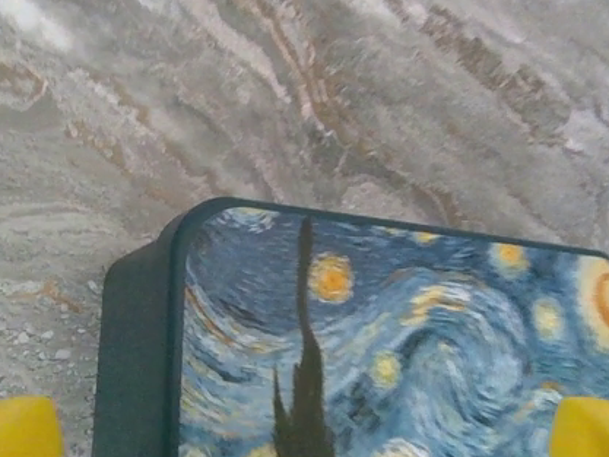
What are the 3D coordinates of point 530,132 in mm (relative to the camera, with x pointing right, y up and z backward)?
(130, 55, -327)

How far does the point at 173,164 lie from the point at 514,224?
0.614ft

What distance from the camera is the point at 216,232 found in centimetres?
12.7

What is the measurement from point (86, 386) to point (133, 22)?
12.8cm

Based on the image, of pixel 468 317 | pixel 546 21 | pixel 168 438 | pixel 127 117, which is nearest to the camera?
pixel 168 438

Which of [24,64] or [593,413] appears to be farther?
[24,64]

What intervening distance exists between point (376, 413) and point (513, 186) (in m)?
0.204

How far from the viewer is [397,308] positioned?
0.152 metres

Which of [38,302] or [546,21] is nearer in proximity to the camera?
[38,302]

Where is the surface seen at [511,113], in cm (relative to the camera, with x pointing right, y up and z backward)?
(11.7, 6.5, -32.1)

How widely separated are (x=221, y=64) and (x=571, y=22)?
269 millimetres

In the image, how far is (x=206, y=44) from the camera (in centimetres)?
22.3

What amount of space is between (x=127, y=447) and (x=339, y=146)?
0.155 metres

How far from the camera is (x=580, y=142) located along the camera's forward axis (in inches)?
13.89

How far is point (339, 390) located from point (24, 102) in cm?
13.4

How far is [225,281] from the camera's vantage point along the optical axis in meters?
0.126

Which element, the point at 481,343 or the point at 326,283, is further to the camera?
the point at 481,343

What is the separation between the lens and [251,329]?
0.128 metres

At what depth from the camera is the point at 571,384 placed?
0.185 metres

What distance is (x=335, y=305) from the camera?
141mm

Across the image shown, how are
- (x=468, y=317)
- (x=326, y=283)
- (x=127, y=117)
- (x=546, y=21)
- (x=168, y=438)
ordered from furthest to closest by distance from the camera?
1. (x=546, y=21)
2. (x=127, y=117)
3. (x=468, y=317)
4. (x=326, y=283)
5. (x=168, y=438)

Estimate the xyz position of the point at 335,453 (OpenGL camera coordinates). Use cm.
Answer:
(0.7, -5.2, -13.4)

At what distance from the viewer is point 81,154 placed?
189mm
